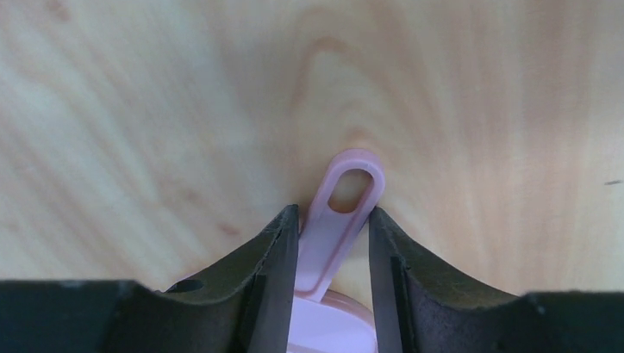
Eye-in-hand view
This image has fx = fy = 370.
**Question:** Need depth of the pale pink plastic hand brush at pixel <328, 246> from the camera. Give it in cm.
**Answer:** 15.5

**Question:** Depth of point <394, 328> from the viewer? Give it in cm.
**Answer:** 8.8

**Question:** Which is closest to the camera between point <283, 86> and point <514, 212>?
**Answer:** point <283, 86>

**Question:** Tell me: point <333, 76> or point <327, 331>, which is nearer the camera?
**Answer:** point <333, 76>

**Question:** Estimate how far from the lens point <494, 28> is. Give it in cm.
**Answer:** 10.2

